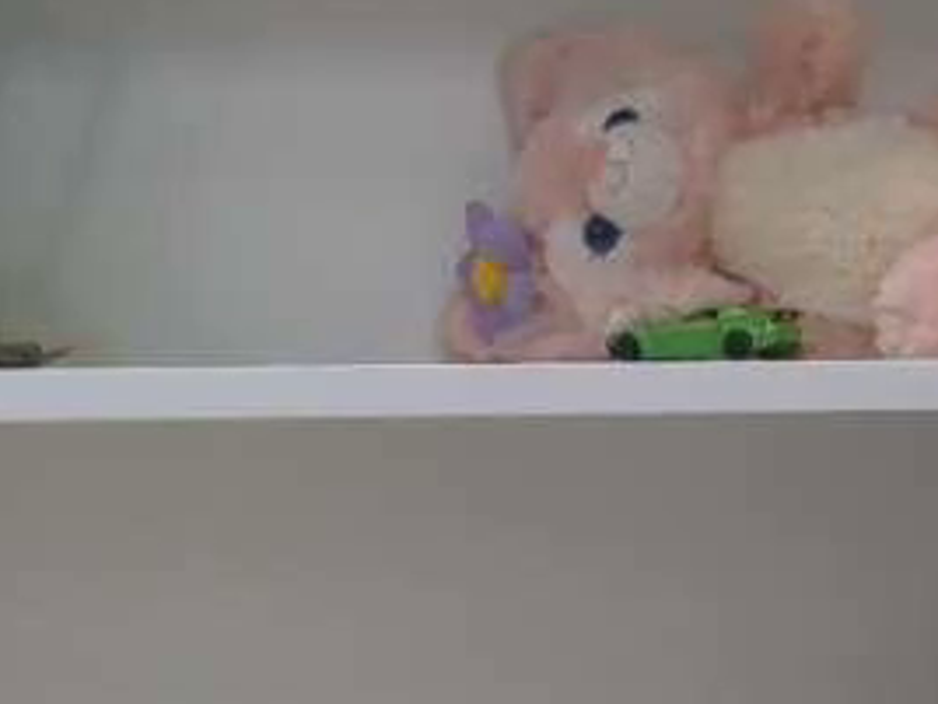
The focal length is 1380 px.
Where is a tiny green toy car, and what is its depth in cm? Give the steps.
Pixel: (719, 334)
Opposite edges: (614, 334), (799, 334)
Span in pixels = 799 - 614 = 185 px
Real span ≈ 7.7 cm
Distance from the camera = focal length · real span / span in pixels = 1380 · 7.7 / 185 = 57.4 cm
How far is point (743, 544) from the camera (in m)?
0.735
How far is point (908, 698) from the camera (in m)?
0.745
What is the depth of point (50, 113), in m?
0.699
